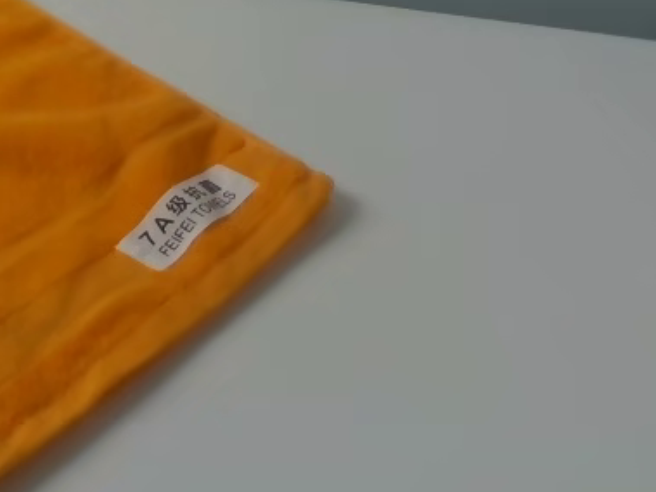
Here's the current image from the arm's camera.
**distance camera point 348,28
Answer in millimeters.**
634 millimeters.

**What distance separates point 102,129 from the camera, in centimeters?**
54.5 centimeters.

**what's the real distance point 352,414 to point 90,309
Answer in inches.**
5.0 inches.

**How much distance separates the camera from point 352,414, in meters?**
0.443 meters.

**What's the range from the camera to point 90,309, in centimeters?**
46.2 centimeters.

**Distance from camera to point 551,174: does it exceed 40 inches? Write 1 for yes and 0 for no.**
0

